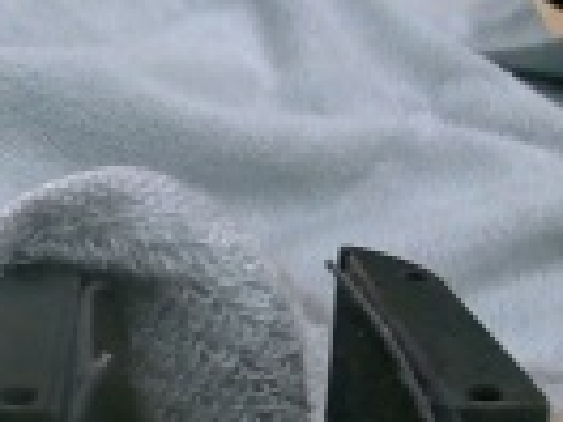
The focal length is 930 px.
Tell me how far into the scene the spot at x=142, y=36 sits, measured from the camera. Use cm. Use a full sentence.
The camera sees the spot at x=142, y=36 at a depth of 38.4 cm.

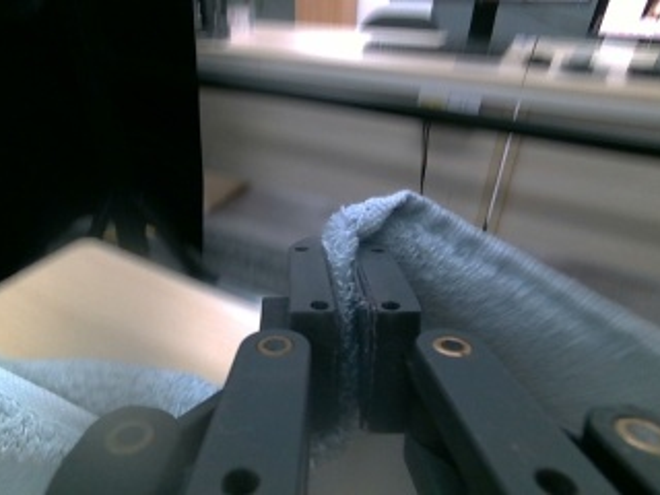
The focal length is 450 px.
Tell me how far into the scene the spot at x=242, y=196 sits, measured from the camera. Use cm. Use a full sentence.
The camera sees the spot at x=242, y=196 at a depth of 202.9 cm.

